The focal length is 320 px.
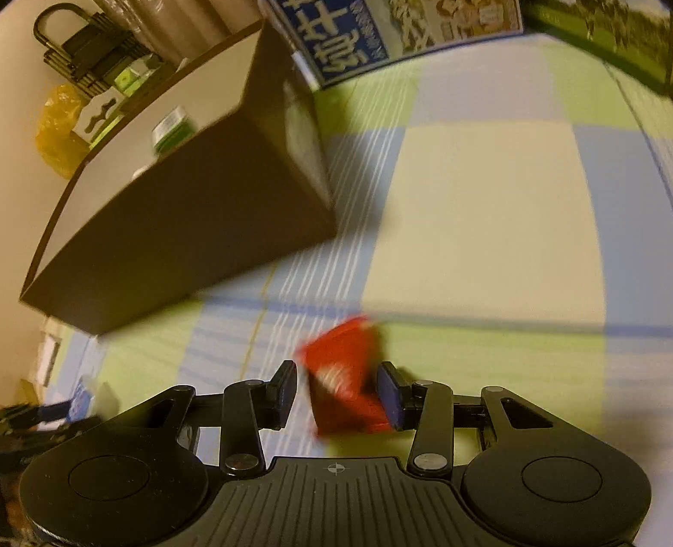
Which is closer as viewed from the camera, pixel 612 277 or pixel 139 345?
pixel 612 277

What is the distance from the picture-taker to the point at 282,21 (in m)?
0.265

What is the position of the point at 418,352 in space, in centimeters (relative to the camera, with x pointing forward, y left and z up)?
(16.8, -4.5, -4.3)

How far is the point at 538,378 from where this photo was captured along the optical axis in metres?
0.134

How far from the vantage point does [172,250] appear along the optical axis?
0.211 metres

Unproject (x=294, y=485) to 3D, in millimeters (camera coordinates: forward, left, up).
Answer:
(50, 8, -39)

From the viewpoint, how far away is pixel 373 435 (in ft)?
0.510

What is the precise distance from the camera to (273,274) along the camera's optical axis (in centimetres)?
23.8

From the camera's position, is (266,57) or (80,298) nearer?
(266,57)

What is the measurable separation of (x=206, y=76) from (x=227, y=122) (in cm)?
26.0

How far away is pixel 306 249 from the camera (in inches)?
9.27

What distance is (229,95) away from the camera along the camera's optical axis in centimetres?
34.1

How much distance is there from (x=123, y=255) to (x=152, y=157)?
10.42 inches

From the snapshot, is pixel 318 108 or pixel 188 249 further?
pixel 318 108

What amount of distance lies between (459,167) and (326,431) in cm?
19.5

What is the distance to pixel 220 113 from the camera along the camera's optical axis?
14.19 inches

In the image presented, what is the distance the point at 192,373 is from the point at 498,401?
0.223 metres
